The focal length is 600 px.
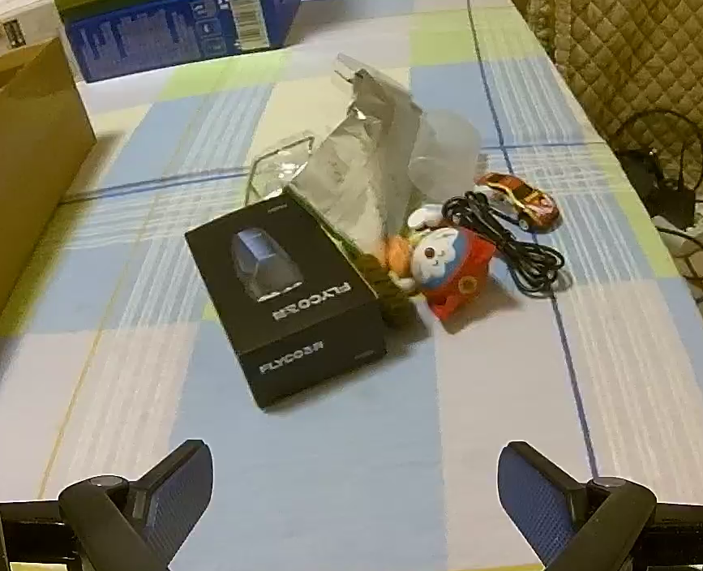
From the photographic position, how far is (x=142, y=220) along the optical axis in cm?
48.9

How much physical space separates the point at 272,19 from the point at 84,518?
70.7 cm

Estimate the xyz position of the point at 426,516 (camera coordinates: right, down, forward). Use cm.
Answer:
(3.6, 10.8, 27.0)

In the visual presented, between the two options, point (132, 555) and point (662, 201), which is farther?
point (662, 201)

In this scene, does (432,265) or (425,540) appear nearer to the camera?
(425,540)

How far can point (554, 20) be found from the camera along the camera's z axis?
2.663ft

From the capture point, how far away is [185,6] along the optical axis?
0.67 m

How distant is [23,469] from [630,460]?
34.3 centimetres

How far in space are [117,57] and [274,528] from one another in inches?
26.24

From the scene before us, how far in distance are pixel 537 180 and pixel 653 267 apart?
123mm

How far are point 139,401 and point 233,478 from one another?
87 millimetres

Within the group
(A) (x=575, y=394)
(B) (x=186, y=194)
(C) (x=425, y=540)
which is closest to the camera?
(C) (x=425, y=540)

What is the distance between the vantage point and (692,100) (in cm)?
82.0

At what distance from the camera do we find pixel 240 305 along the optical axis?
32.8 cm

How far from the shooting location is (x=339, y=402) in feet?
1.07

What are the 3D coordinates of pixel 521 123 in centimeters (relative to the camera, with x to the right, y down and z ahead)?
(15.1, -14.5, 51.3)

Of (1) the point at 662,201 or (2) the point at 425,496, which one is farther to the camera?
(1) the point at 662,201

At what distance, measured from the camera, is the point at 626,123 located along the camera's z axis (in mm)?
867

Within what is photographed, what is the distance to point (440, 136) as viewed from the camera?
20.04 inches

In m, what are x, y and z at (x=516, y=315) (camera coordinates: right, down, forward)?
(0.099, 0.018, 0.356)

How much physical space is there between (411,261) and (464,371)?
7.2cm

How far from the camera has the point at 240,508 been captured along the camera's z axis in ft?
0.94

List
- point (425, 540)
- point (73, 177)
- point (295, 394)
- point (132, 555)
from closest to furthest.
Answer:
1. point (132, 555)
2. point (425, 540)
3. point (295, 394)
4. point (73, 177)
